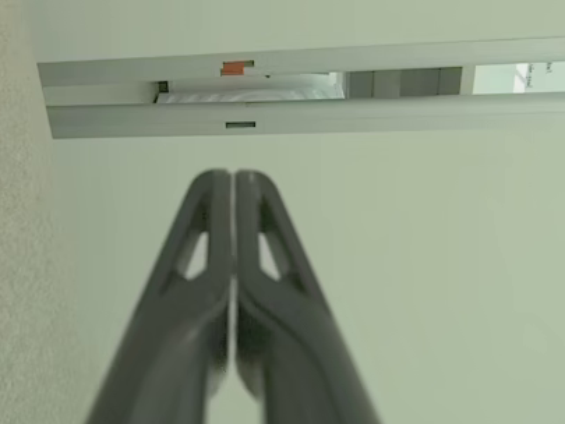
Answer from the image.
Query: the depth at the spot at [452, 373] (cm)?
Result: 102.7 cm
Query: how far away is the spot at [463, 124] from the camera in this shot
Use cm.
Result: 79.1 cm
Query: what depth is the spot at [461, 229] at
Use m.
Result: 0.877 m
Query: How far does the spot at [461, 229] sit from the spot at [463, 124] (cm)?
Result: 14.9 cm
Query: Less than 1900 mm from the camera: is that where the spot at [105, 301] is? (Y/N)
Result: Y
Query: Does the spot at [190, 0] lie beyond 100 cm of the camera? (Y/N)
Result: N
